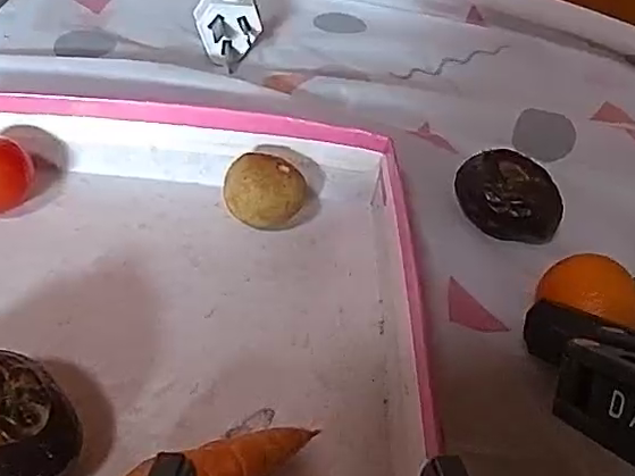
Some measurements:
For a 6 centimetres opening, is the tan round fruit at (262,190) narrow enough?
Yes
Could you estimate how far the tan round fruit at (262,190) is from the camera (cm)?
22.9 centimetres
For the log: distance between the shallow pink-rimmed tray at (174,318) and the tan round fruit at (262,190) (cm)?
5.2 centimetres
